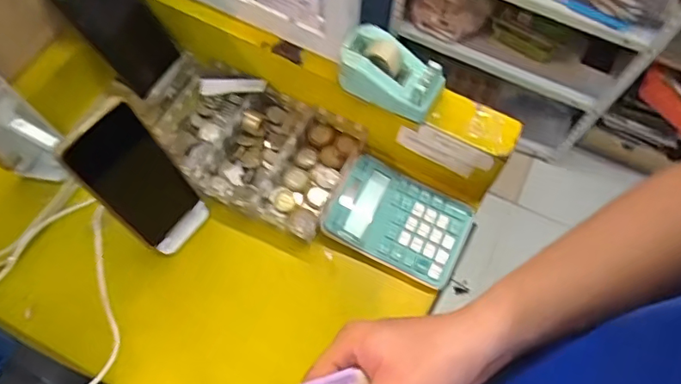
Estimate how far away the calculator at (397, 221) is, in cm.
56.7
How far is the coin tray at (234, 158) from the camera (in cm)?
60.1
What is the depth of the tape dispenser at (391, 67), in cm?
51.6
